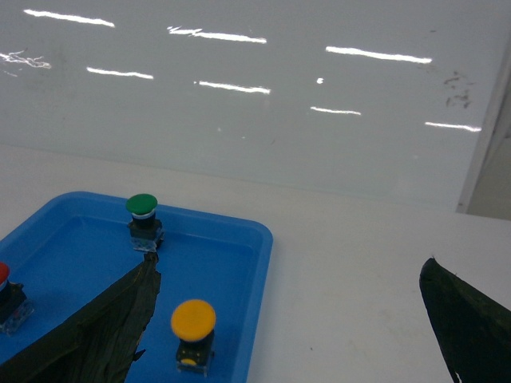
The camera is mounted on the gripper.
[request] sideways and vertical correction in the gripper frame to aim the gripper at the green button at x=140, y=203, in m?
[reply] 0.162 left, 0.132 down
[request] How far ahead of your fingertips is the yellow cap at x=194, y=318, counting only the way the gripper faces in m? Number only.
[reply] 0.112
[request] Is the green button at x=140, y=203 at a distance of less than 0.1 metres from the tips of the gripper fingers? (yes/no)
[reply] no
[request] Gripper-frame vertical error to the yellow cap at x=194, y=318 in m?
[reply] 0.156 down
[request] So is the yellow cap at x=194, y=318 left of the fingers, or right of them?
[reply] left
